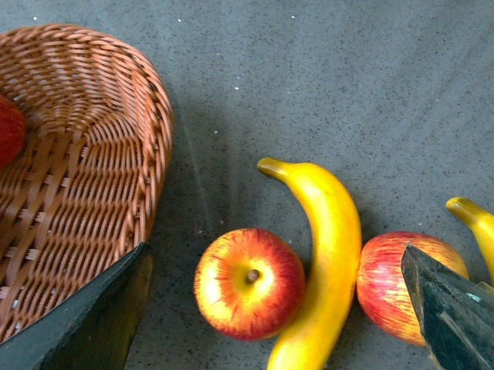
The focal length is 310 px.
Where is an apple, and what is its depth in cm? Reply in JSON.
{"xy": [249, 280], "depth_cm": 19.3}
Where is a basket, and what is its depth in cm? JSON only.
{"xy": [81, 188], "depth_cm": 26.0}
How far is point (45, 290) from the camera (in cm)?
22.9
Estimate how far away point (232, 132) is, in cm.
30.8
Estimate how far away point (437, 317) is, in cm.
8.2
